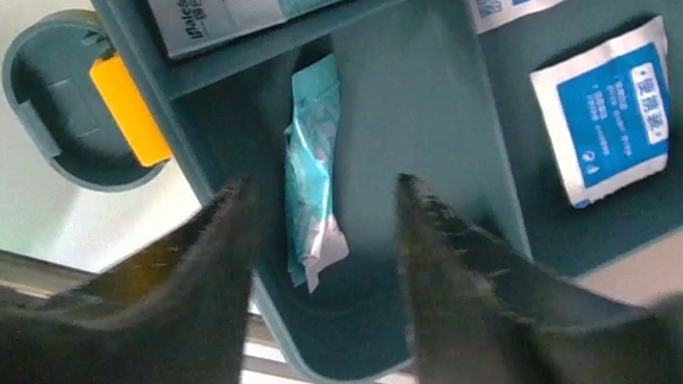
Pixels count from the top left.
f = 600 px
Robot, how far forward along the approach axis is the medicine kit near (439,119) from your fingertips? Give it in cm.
approx. 2.2 cm

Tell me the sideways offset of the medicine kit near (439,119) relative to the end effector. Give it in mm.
right 31 mm

